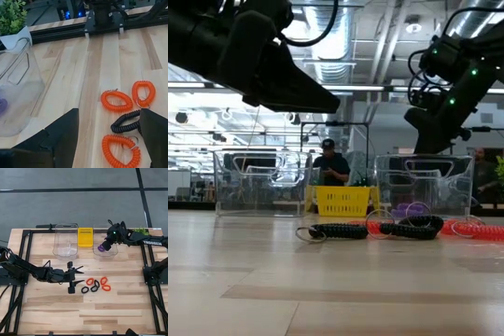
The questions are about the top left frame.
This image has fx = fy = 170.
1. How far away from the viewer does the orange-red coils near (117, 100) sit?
That's 30.3 cm.
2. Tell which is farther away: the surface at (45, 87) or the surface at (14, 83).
the surface at (45, 87)
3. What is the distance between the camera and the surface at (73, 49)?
I'd estimate 50.2 cm.
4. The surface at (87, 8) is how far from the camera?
Around 50.0 cm.
